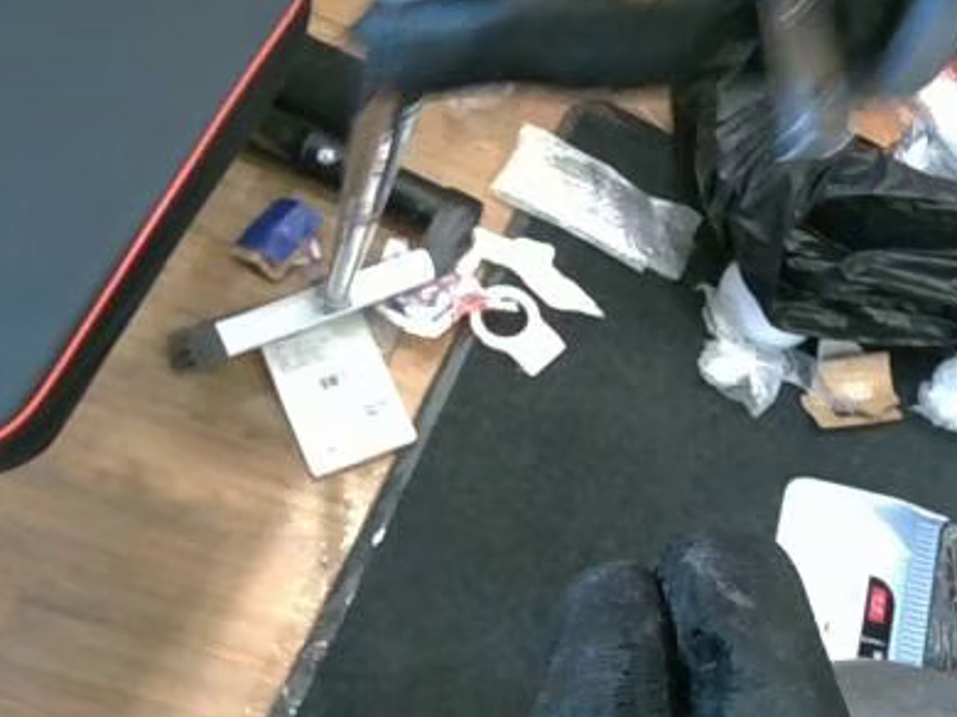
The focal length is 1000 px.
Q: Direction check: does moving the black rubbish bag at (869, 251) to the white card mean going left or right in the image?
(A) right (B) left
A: B
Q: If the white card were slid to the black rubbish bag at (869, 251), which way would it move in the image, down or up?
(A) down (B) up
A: B
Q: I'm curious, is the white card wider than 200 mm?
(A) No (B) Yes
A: A
